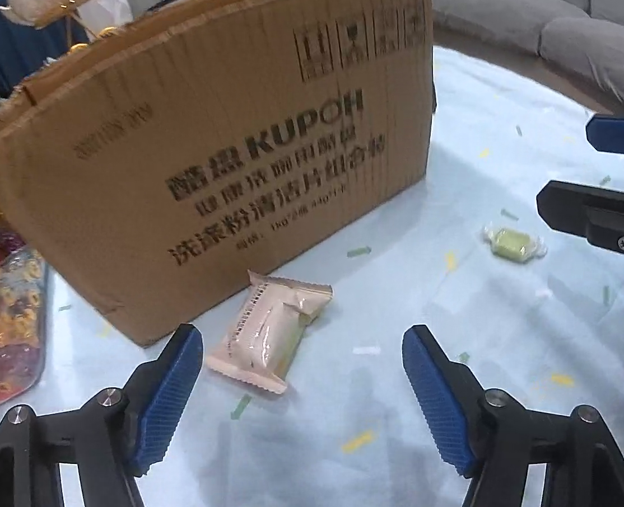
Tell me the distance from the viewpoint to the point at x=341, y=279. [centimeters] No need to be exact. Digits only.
20
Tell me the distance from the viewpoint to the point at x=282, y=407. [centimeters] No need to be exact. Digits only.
16
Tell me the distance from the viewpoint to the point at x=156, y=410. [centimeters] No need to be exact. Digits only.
7
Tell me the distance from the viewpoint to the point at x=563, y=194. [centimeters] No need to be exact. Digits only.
9
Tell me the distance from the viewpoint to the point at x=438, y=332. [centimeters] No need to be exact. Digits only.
17
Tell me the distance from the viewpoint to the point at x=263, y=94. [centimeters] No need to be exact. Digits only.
13
